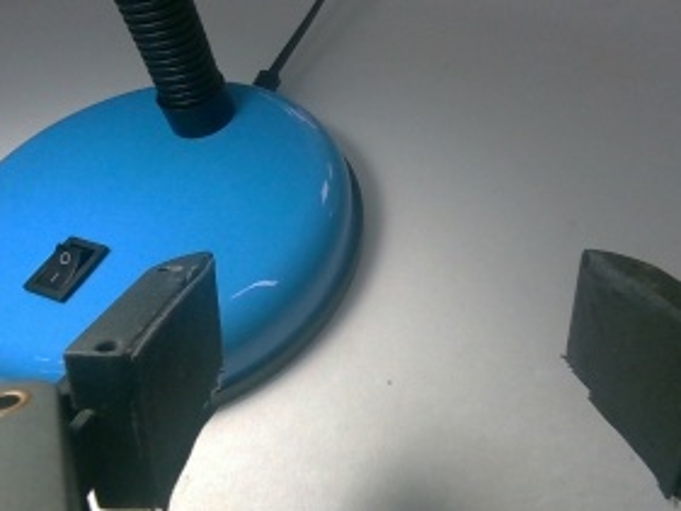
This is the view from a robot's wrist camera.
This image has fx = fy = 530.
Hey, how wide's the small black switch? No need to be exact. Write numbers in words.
two centimetres
